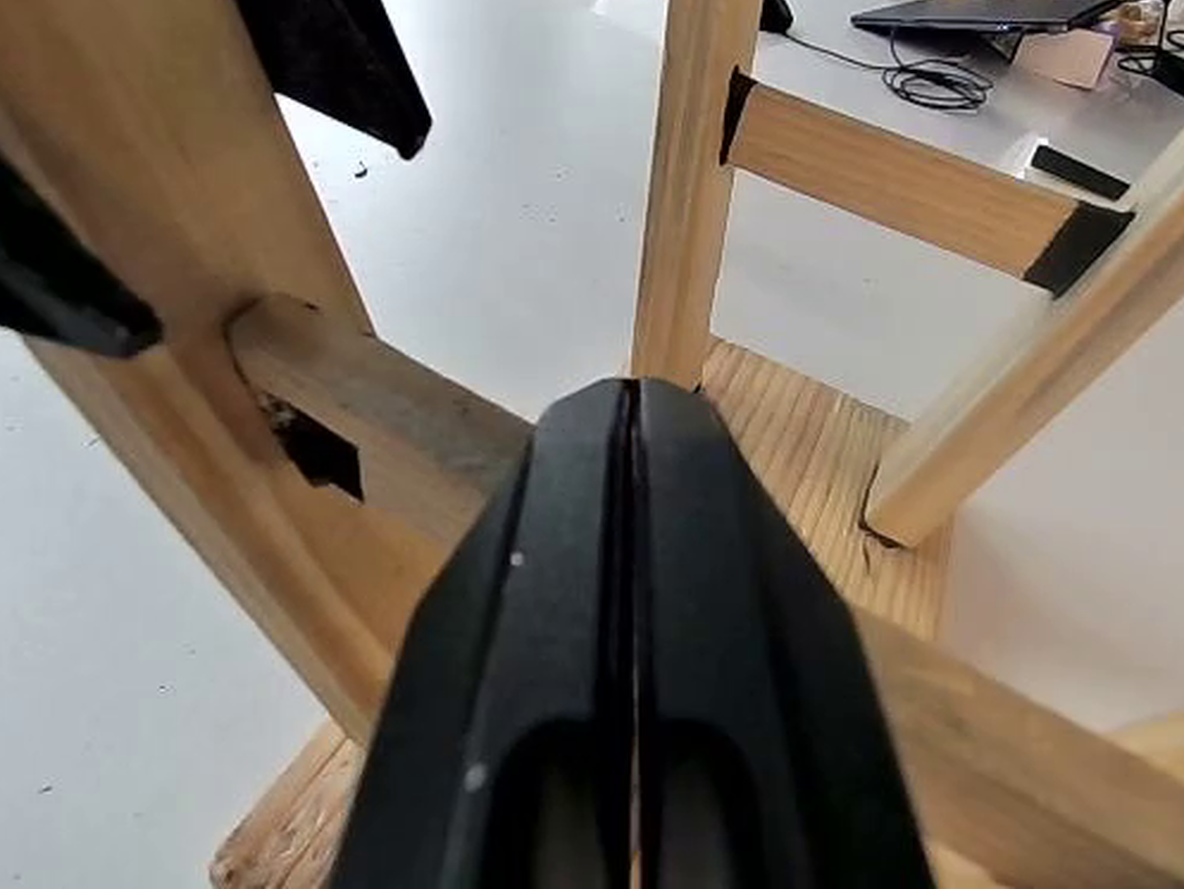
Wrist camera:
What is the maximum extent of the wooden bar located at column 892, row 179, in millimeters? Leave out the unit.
95
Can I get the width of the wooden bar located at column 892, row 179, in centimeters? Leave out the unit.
2.4
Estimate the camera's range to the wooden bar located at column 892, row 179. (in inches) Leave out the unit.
8.2
